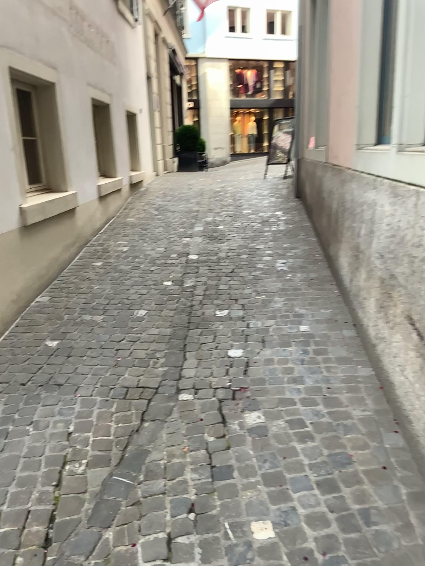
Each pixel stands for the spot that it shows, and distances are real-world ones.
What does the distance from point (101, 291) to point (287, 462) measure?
2543 millimetres

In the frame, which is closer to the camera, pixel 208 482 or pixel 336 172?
pixel 208 482

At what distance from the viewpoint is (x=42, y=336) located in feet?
11.0

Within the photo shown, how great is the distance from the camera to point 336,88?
395 centimetres

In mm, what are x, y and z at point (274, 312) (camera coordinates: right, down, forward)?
(479, 266, 3582)

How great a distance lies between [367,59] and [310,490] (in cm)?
288

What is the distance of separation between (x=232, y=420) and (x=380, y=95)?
2.39m

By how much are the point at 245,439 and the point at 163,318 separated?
1531 millimetres

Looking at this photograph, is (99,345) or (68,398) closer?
(68,398)

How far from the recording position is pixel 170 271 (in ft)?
15.1

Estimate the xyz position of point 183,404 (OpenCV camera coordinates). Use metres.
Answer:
(-0.15, 0.70, 2.57)

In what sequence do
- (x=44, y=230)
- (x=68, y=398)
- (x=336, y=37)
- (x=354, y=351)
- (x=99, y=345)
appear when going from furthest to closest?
1. (x=44, y=230)
2. (x=336, y=37)
3. (x=99, y=345)
4. (x=354, y=351)
5. (x=68, y=398)

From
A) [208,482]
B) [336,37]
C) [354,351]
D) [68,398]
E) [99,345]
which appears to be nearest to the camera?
[208,482]

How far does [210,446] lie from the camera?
2.22 m

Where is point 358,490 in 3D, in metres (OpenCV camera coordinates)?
(0.59, 0.86, 1.89)

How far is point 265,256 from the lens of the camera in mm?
4879

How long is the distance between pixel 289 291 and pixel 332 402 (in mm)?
1566

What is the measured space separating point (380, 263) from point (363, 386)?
68 cm

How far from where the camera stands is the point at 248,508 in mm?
1847

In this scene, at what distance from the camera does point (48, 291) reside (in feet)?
13.6

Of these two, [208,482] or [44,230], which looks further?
[44,230]

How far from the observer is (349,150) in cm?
363

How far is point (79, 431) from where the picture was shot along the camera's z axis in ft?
7.79
